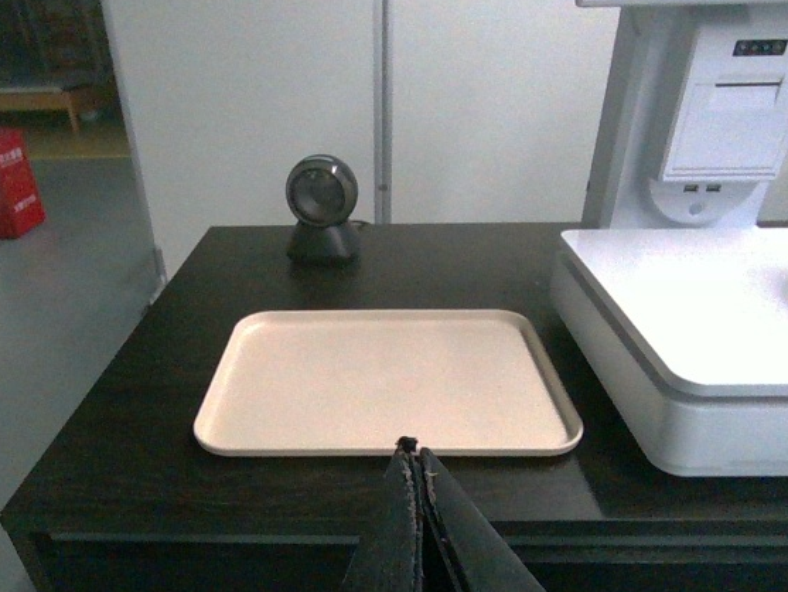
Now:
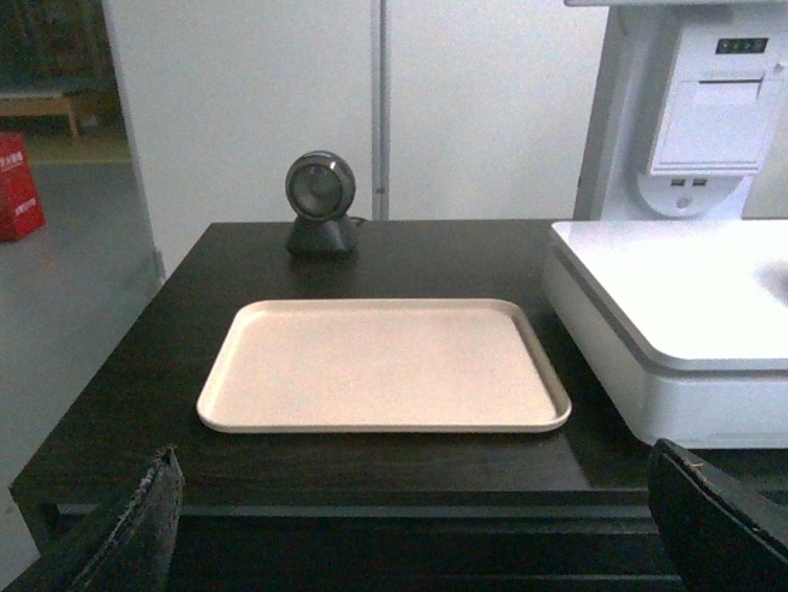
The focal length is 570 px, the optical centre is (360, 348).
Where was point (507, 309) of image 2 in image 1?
[514, 321]
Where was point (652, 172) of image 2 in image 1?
[665, 178]
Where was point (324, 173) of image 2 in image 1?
[325, 178]
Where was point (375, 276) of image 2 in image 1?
[378, 285]
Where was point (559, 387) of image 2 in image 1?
[570, 407]
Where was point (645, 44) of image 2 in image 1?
[659, 46]
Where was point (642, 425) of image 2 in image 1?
[659, 451]
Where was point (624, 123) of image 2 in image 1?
[636, 128]
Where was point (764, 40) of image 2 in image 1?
[784, 41]
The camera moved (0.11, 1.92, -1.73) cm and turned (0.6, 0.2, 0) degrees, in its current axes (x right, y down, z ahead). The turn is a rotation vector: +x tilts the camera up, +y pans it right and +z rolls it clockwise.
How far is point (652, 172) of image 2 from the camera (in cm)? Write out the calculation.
In image 1: (665, 178)
Lens distortion: small
With the camera's turn undone = (665, 178) rotated by (-0.6, -0.2, 0) degrees = (662, 185)
Disparity in y = 185 - 172 = 13 px
Pixels from centre = 185 - 348 = -163 px
Depth = (focal length * move down - pixels from centre * move ahead) / disparity = (570 * 1.92 - (-163) * (-1.73)) / 13 = (1094.4 - 281.99) / 13 = 812.41 / 13 = 62.5 cm
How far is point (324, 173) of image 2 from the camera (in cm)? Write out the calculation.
In image 1: (325, 178)
Lens distortion: small
With the camera's turn undone = (325, 178) rotated by (-0.6, -0.2, 0) degrees = (323, 184)
Disparity in y = 184 - 173 = 11 px
Pixels from centre = 184 - 348 = -164 px
Depth = (focal length * move down - pixels from centre * move ahead) / disparity = (570 * 1.92 - (-164) * (-1.73)) / 11 = (1094.4 - 283.72) / 11 = 810.68 / 11 = 73.7 cm
